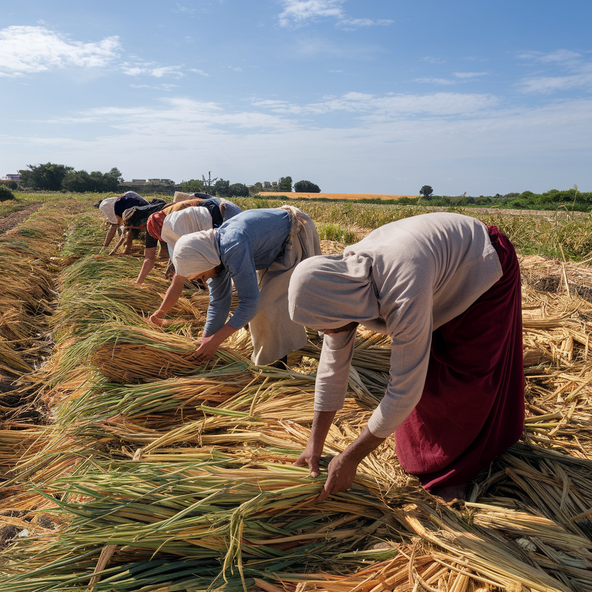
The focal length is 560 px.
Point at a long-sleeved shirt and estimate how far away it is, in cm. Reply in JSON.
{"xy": [410, 304], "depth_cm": 160.6}
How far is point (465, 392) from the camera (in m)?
1.981
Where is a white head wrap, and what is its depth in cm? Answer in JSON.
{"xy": [333, 292], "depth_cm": 160.2}
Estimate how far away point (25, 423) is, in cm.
292.7
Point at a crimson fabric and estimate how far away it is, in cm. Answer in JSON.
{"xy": [471, 386], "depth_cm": 196.7}
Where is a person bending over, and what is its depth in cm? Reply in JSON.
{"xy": [430, 347], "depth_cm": 182.9}
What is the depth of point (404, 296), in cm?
160.4
